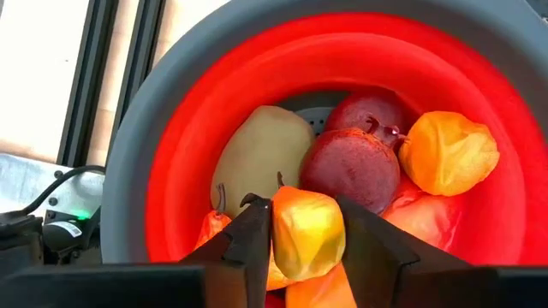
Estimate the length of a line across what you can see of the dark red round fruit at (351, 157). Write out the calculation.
True span ≈ 3.8 cm
Endpoints: (315, 145), (399, 173)
Span in pixels = sqrt((399 - 315)^2 + (173 - 145)^2) = 89 px
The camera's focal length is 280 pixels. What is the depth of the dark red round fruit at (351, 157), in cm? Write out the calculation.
Distance = focal length * true span / span in pixels = 280 * 3.8 / 89 = 12.0 cm
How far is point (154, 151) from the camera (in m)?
0.117
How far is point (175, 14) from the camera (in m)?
0.325
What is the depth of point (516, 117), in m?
0.122
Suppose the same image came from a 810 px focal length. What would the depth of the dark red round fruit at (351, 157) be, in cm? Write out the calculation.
Distance = focal length * true span / span in pixels = 810 * 3.8 / 89 = 34.6 cm
